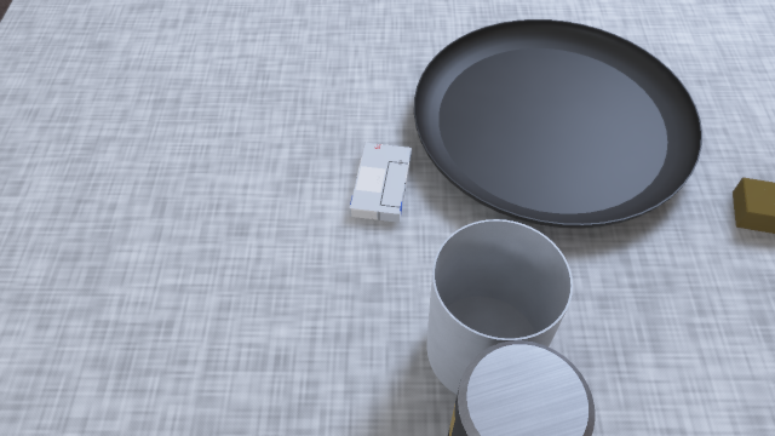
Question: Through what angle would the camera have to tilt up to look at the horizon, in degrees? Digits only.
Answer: 55

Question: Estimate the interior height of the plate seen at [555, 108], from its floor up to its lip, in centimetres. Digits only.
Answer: 1.7

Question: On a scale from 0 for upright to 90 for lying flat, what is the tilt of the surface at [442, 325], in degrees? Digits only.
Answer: 0

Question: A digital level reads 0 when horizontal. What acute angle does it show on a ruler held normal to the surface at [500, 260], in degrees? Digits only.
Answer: 0

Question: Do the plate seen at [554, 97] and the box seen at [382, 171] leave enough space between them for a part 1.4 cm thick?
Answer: no

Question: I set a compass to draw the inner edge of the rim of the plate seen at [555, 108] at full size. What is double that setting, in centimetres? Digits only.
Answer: 24.4

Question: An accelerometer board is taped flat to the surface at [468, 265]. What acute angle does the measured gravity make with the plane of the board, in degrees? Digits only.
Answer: 1

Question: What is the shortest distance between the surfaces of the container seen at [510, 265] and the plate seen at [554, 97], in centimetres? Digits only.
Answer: 6.5

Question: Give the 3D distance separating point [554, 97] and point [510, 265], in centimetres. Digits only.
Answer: 22.7

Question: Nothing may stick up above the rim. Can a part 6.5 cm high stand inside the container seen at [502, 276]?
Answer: yes

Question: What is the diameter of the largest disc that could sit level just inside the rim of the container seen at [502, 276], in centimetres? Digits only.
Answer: 7.8

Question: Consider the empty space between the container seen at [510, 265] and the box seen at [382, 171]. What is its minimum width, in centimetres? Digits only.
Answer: 8.3

